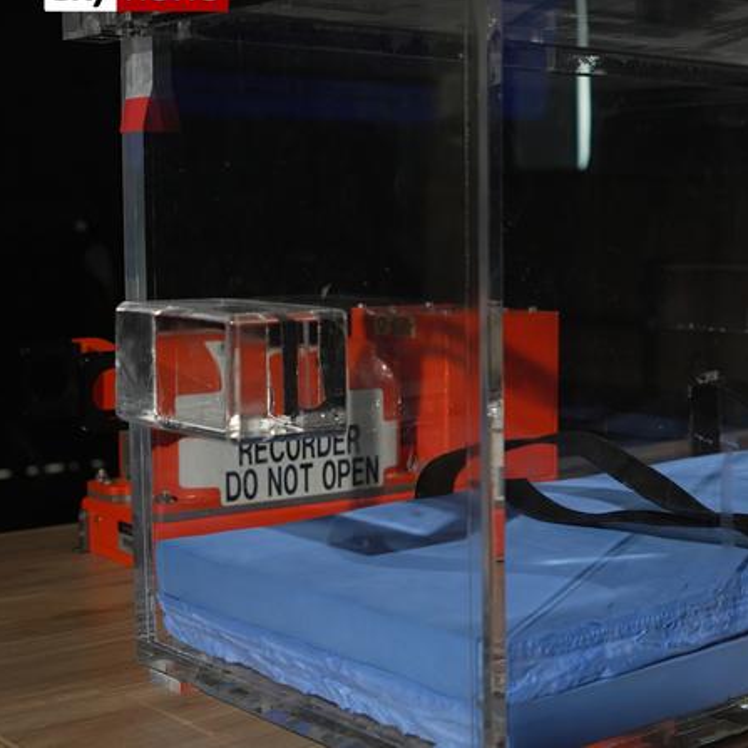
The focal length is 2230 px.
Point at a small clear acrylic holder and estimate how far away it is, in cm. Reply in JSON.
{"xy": [231, 367], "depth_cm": 109.4}
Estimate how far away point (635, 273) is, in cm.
147.1
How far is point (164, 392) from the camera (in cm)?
114.8
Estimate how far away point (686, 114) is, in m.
1.483
